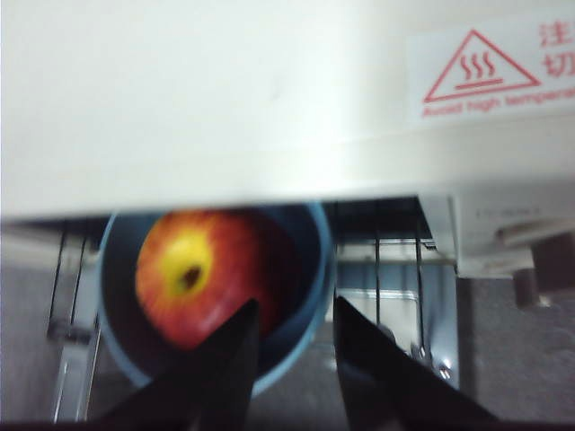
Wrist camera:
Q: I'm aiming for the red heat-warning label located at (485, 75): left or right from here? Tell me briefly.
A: Looks like right.
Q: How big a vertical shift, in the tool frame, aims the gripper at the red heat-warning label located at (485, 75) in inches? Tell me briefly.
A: 2.7 inches up in the wrist view.
